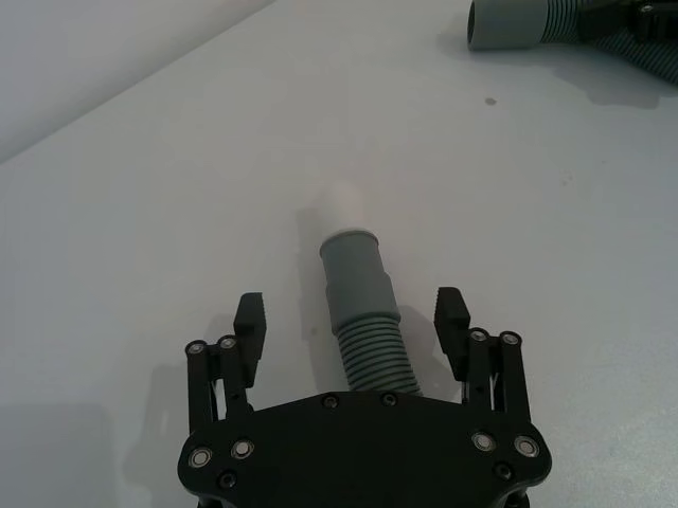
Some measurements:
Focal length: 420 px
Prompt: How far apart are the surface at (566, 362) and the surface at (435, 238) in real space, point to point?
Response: My estimate is 7.1 centimeters.

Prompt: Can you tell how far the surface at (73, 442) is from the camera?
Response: The camera is 13.4 centimeters from the surface at (73, 442).

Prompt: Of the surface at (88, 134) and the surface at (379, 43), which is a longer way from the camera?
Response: The surface at (379, 43).

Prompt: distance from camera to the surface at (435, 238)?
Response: 18.3 centimeters or so.

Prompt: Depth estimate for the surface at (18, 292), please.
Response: About 15.9 centimeters from the camera.

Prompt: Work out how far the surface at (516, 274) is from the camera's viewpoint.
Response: Its depth is about 17.8 centimeters.

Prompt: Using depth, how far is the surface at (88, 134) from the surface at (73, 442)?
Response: 14.2 centimeters

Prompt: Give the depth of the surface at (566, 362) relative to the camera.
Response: Somewhere near 16.3 centimeters.

